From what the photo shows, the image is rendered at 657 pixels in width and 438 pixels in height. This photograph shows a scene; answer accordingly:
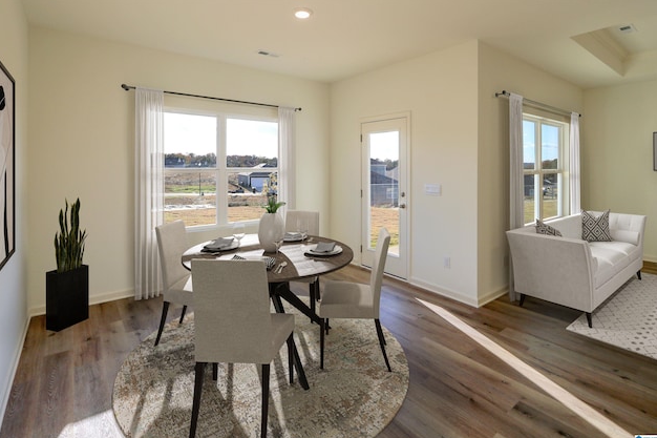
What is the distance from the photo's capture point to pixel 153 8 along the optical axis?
9.54 ft

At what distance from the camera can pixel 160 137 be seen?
3850 mm

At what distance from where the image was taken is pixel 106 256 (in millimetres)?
3701

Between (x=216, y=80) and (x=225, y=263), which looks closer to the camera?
(x=225, y=263)

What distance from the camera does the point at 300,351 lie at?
8.88ft

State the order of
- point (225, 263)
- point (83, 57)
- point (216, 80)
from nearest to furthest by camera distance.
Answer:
point (225, 263)
point (83, 57)
point (216, 80)

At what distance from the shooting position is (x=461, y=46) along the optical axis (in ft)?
12.1

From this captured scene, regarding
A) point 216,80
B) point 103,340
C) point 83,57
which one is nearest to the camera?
point 103,340

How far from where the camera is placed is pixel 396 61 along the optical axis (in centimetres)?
430

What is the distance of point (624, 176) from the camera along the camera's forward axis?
18.1ft

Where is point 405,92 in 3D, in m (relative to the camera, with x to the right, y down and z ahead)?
(0.92, -1.50, 4.28)

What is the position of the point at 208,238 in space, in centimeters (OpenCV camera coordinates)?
(-149, 25, 439)

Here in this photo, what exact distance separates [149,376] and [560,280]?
3.51m

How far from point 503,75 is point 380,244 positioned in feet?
8.75

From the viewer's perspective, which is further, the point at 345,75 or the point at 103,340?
the point at 345,75

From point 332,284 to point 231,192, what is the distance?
2333 millimetres

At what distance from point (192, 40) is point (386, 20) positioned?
1.94 metres

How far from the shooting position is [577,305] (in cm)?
323

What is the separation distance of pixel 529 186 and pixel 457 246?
5.43 feet

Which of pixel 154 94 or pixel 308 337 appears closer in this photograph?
pixel 308 337

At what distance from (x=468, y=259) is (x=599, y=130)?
12.8 ft

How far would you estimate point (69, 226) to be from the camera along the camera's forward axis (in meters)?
3.44

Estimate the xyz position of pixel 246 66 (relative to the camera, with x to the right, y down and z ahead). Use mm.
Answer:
(-1037, -1911, 4479)
